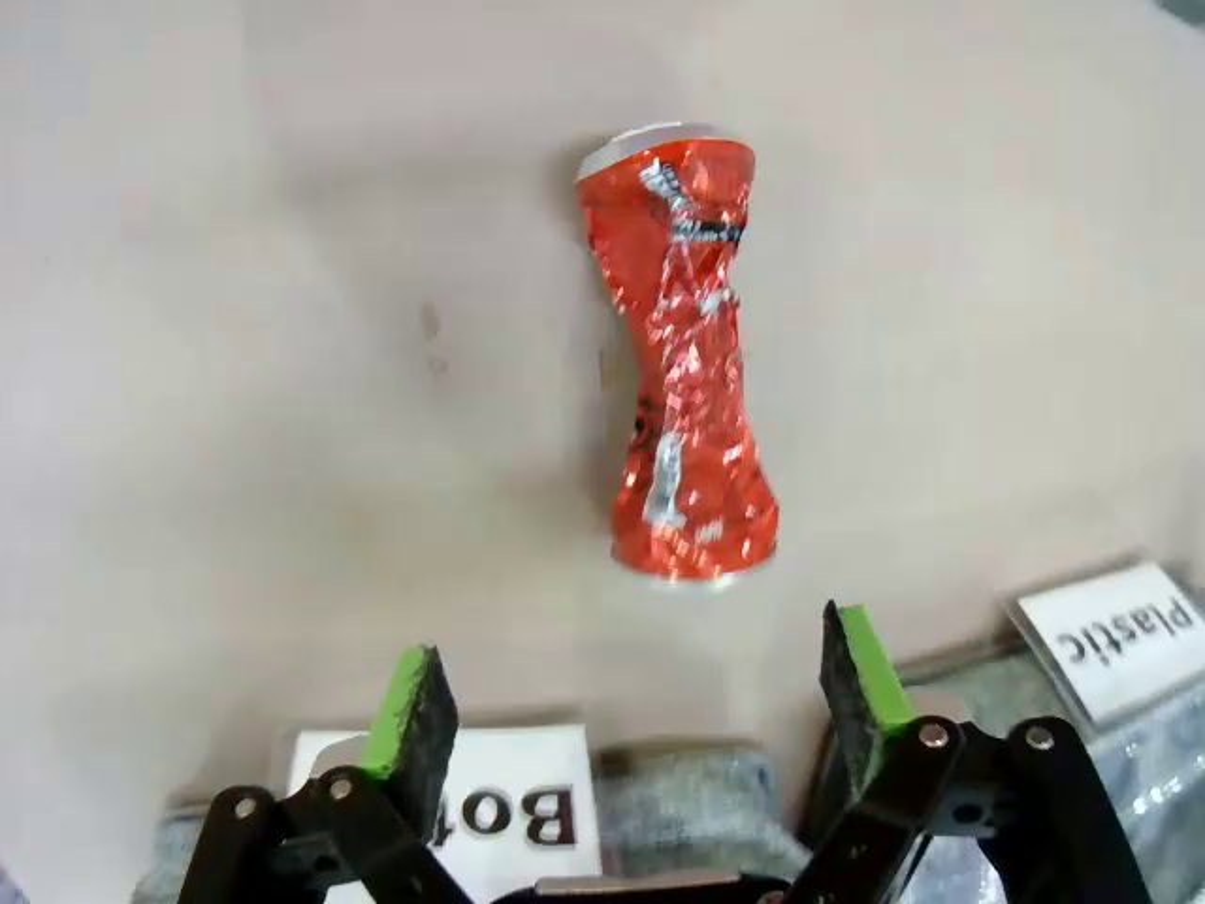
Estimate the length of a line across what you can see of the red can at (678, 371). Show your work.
Physical size ≈ 12.6 cm
Edges: (662, 125), (693, 580)
Size in pixels = sqrt((693 - 662)^2 + (580 - 125)^2) = 456 px
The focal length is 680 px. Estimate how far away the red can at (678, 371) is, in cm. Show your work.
Distance from the camera = focal length * physical size / size in pixels = 680 * 12.6 / 456 = 18.8 cm
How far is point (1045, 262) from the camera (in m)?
0.241
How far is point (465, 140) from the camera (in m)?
0.193
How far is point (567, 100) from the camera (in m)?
0.196
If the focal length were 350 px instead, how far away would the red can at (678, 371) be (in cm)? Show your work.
Distance from the camera = focal length * physical size / size in pixels = 350 * 12.6 / 456 = 9.7 cm
